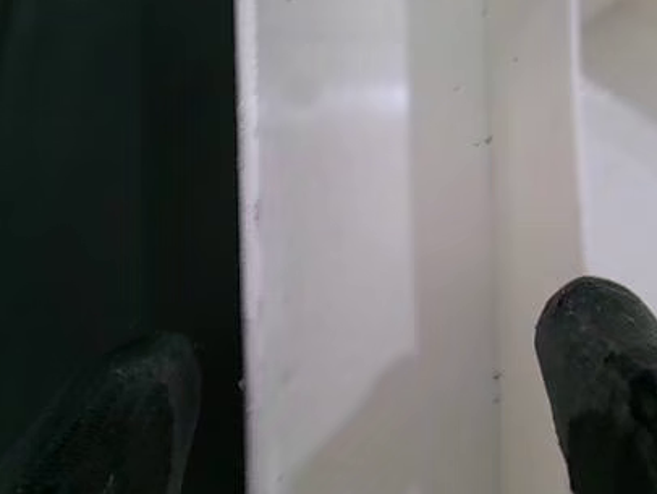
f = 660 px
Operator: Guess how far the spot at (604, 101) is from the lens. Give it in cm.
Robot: 21.1 centimeters
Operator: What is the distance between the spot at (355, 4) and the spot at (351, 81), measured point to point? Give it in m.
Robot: 0.024 meters
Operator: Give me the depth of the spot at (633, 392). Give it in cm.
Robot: 7.1 centimeters
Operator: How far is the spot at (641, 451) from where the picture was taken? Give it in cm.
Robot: 6.9 centimeters
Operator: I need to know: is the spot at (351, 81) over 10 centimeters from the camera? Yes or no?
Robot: yes
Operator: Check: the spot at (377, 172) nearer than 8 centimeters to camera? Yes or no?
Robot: no
